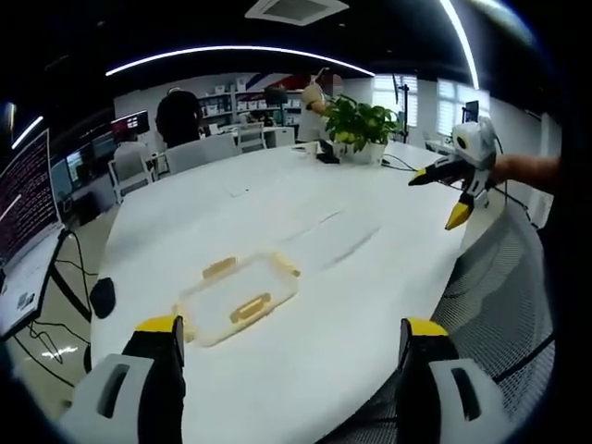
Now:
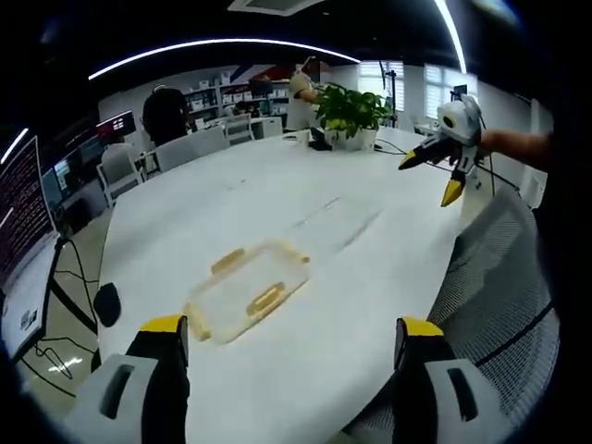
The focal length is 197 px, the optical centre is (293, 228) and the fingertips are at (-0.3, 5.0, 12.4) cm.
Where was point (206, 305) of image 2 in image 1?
[193, 309]
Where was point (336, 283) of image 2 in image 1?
[324, 298]
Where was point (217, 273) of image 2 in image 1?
[208, 278]
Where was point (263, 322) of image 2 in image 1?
[246, 330]
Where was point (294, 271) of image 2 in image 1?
[284, 283]
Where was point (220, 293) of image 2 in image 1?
[208, 298]
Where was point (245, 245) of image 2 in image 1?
[238, 254]
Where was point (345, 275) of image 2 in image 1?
[335, 291]
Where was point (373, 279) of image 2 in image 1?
[364, 297]
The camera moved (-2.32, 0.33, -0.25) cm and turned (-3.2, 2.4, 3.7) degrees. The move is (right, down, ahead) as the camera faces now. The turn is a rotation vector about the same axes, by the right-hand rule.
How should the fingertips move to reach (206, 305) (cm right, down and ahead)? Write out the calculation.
Match in image 1: (193, 309)
Lens distortion: too large to triangulate
Depth ~ 24.9 cm
Right of the camera ~ -12.6 cm
Down from the camera ~ 11.2 cm
From the fingertips = (right, down, depth) - fingertips = (-12.6, 11.2, 24.9) - (-0.3, 5.0, 12.4) = (-12.3, 6.2, 12.5) cm
Between the fingers? no
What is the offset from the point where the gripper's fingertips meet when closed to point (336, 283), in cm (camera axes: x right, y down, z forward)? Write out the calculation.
Match in image 1: (324, 298)
Lens distortion: small
Corrected for the turn = (324, 298) rotated by (3.2, -2.4, -3.7) degrees = (319, 284)
Disparity in x = 319 - 336 = -17 px
Pixels from centre = 319 - 293 = 26 px
Depth = (focal length * move right - pixels from centre * move ahead) / disparity = (197 * (-2.32) - 26 * (-0.25)) / (-17) = (-457.04 - (-6.5)) / (-17) = -450.54 / (-17) = 26.5 cm
Right of the camera ~ 6.1 cm
Down from the camera ~ 7.8 cm
From the fingertips = (right, down, depth) - fingertips = (6.1, 7.8, 26.5) - (-0.3, 5.0, 12.4) = (6.4, 2.8, 14.1) cm
Between the fingers? no
